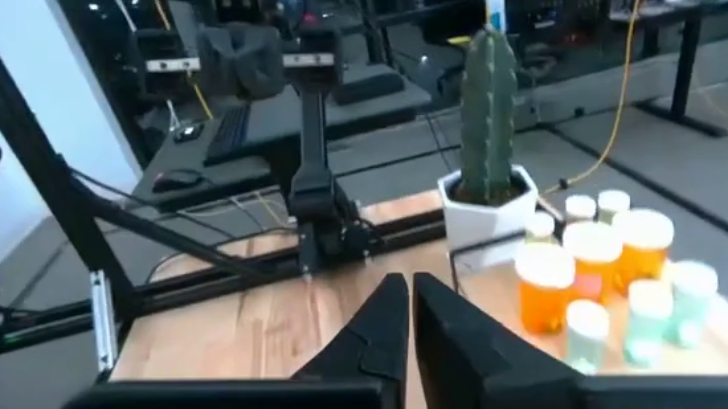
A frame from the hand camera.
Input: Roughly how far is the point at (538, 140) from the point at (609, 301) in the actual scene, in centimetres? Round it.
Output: 276 cm
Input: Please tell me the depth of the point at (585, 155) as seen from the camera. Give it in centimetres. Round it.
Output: 261 cm
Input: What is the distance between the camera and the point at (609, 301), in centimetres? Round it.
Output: 37 cm
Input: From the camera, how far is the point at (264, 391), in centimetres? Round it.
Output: 3 cm
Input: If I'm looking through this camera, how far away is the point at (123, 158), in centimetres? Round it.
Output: 349 cm
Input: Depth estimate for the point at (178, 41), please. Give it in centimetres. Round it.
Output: 38 cm
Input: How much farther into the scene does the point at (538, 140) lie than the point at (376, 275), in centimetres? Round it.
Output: 220 cm
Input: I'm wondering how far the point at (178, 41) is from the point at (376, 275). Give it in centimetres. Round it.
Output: 45 cm
